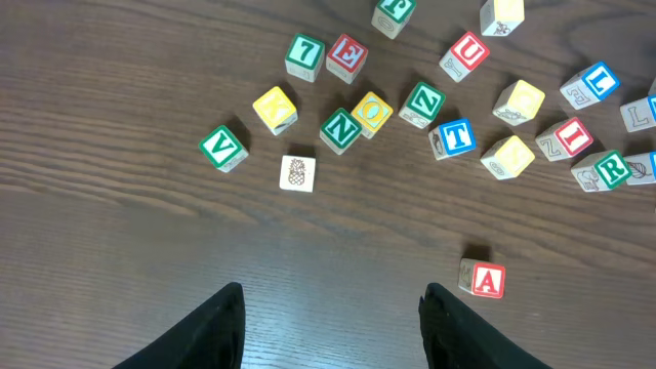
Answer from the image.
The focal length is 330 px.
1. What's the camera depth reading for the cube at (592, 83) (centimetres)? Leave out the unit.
32.4
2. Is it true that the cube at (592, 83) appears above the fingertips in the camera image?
yes
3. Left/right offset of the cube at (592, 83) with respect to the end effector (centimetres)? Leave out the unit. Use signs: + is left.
-25.9
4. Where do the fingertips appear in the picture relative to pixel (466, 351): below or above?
above
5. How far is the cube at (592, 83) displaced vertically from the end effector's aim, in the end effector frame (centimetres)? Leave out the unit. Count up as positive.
+1.9
